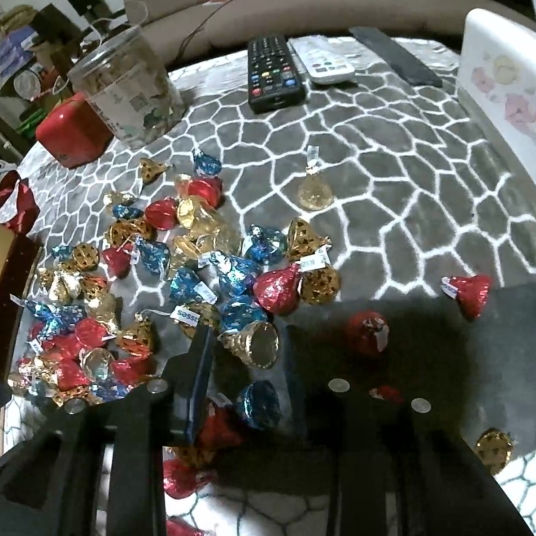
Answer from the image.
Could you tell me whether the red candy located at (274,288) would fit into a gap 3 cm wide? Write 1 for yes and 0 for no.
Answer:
1
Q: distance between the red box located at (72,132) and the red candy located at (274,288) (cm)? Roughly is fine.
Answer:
They're about 28 cm apart.
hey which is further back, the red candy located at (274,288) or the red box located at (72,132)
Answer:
It's the red box.
